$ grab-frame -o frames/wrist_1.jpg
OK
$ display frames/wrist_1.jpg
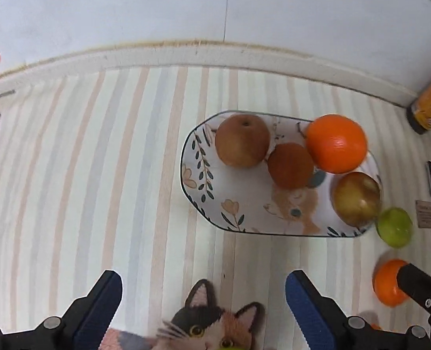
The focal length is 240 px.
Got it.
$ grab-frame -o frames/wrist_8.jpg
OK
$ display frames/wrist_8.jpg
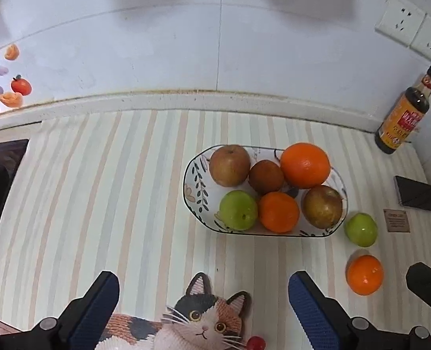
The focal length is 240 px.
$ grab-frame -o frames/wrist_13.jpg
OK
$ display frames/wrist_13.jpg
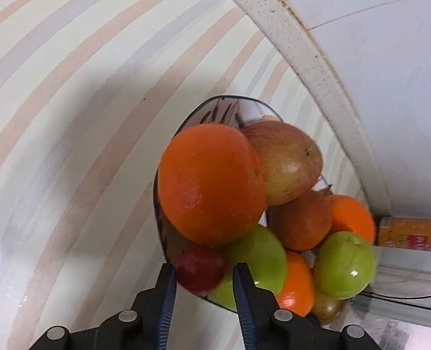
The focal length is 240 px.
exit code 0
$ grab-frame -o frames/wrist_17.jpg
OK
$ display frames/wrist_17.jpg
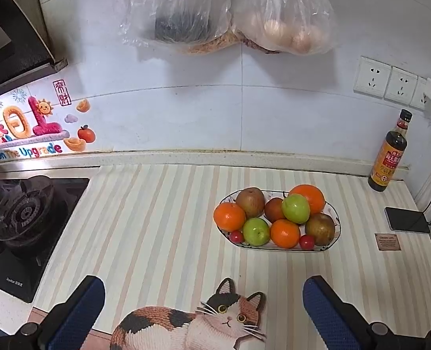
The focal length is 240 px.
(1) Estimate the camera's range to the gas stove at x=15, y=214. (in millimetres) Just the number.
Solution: 533
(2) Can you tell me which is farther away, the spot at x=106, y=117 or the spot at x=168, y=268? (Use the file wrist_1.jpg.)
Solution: spot at x=106, y=117
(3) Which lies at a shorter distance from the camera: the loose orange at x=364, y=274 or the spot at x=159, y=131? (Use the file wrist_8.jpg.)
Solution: loose orange at x=364, y=274
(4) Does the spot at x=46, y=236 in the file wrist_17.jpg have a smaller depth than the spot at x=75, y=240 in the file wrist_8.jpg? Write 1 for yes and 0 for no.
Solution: 0
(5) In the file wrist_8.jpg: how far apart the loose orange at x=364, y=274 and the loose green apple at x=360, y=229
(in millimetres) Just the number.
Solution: 74
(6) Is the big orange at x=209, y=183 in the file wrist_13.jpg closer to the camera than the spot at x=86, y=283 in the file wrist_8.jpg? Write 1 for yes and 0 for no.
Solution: 1
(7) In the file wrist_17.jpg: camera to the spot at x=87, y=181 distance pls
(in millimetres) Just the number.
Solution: 653
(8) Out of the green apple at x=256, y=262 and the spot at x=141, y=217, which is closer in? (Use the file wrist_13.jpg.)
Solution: green apple at x=256, y=262
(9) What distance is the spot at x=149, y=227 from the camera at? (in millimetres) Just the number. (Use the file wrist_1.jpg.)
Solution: 279
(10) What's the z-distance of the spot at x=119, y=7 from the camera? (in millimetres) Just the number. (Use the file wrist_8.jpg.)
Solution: 299
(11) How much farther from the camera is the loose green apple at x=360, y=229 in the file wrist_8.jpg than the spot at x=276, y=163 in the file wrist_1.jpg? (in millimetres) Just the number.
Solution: 62
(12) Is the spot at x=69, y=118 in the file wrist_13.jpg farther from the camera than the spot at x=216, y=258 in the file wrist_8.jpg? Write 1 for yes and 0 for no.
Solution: 0
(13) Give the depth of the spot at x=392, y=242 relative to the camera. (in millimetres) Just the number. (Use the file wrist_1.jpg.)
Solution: 257
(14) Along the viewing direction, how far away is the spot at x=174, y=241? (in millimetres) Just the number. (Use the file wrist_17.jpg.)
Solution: 498
